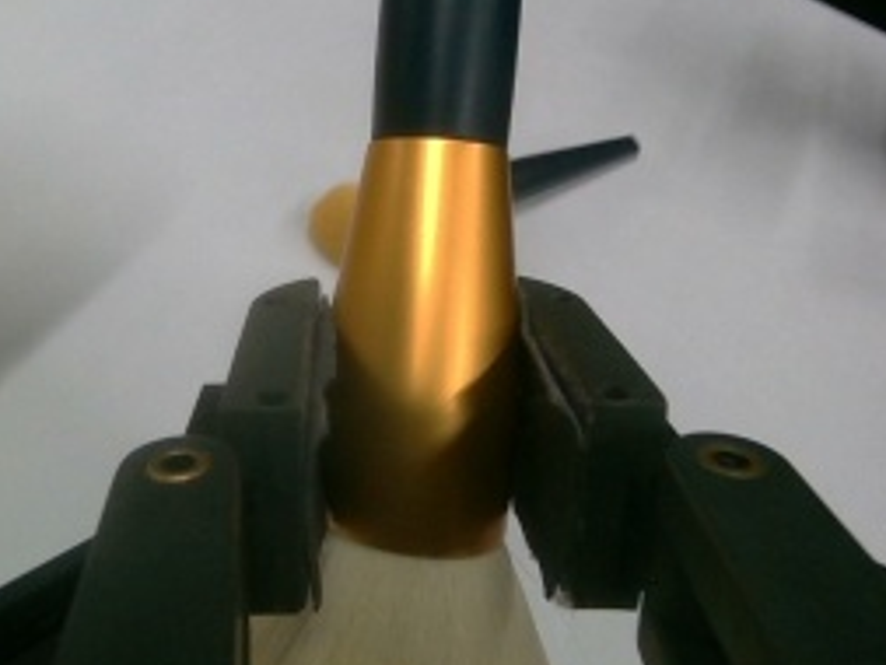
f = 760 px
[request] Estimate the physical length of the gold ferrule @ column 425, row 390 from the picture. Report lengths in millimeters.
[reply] Probably 44 mm.
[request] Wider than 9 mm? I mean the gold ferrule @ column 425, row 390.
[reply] Yes
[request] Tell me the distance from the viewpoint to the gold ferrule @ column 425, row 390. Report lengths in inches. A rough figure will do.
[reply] The gold ferrule @ column 425, row 390 sits about 3 in away.
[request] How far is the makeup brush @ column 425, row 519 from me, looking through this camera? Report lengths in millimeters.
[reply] The depth is 81 mm.
